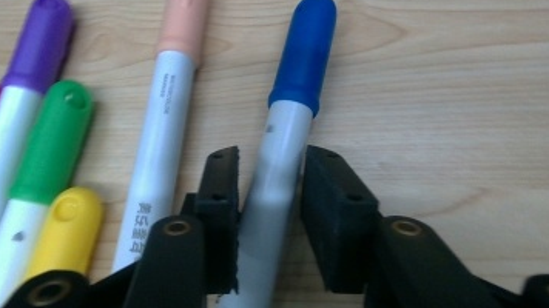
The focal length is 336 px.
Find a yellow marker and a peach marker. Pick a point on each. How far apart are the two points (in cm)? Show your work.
Yellow marker: pixel (67, 231), depth ≈ 10.4 cm
Peach marker: pixel (165, 108), depth ≈ 11.7 cm
Gap in the image plane ≈ 4.9 cm
Depth gap = 11.7 − 10.4 = 1.3 cm
Straight-line distance = √(gap in the image plane² + depth gap²) = √(4.9² + 1.3²) = 5.1 cm
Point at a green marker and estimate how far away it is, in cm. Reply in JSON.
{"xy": [44, 154], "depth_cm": 11.4}
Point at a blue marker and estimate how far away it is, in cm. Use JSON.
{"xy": [281, 162], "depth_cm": 8.9}
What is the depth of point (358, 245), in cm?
7.2
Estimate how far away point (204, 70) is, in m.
0.133
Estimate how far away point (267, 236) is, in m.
0.085
